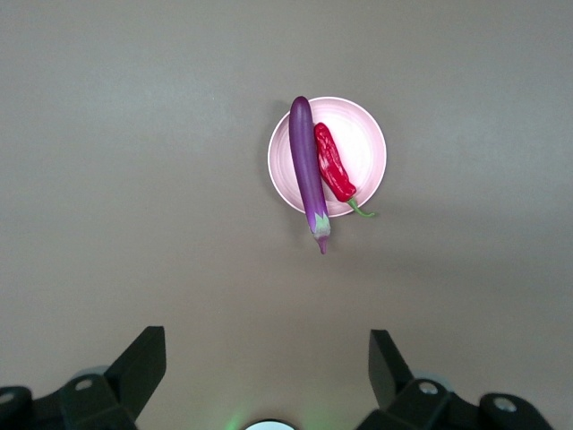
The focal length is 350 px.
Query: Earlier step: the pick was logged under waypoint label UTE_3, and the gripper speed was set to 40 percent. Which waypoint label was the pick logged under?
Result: UTE_3
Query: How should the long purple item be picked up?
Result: Grip it gently around the middle of its body and lift it straight up without disturbing what is next to it.
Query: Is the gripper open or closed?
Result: Open
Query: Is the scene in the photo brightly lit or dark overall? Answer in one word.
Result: Bright
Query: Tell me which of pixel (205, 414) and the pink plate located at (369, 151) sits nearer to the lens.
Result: the pink plate located at (369, 151)
